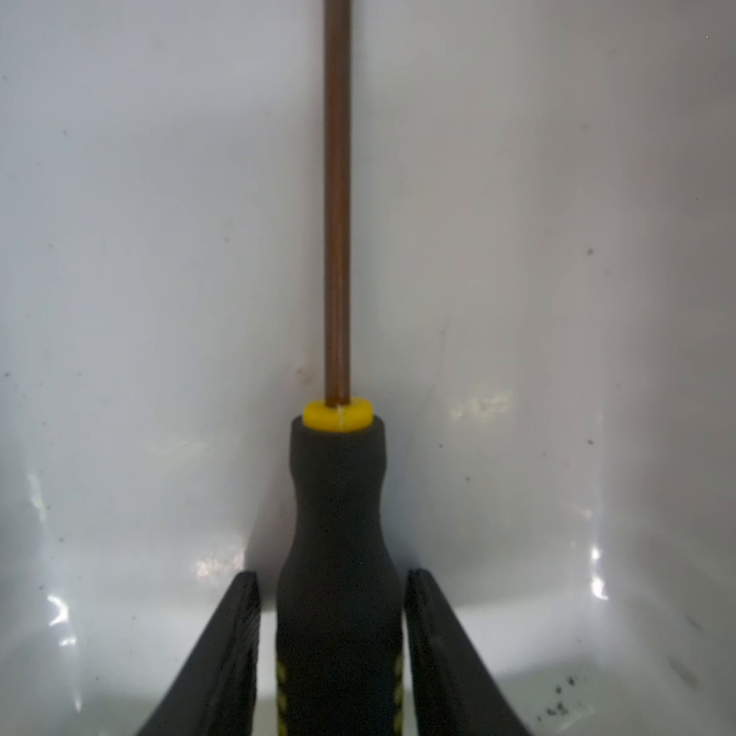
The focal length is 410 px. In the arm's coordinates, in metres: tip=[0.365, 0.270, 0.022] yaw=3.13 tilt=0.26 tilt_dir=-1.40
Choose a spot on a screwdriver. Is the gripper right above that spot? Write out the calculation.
Screwdriver: at (341, 599)
Where the gripper would land: (338, 592)
Offset right in the picture ≈ 0.002 m
Offset up in the picture ≈ 0.014 m
Picture right, in the arm's axes = (cos(yaw), sin(yaw)) = (cos(3.13), sin(3.13)) = (-1.000, 0.012)
Picture up, in the arm's axes = (-sin(yaw), cos(yaw)) = (-0.012, -1.000)
Move = offset right × picture right + offset up × picture up = 0.002 × (-1.000, 0.012) + 0.014 × (-0.012, -1.000) = (-0.002, -0.014) m
New position = tip + move = (0.365, 0.270) + (-0.002, -0.014) = (0.363, 0.256) m
Length of the move = √((-0.002)² + (-0.014)²) = 0.014 m
Lined up (within 0.02 m)? 0.014 < 0.02, so yes
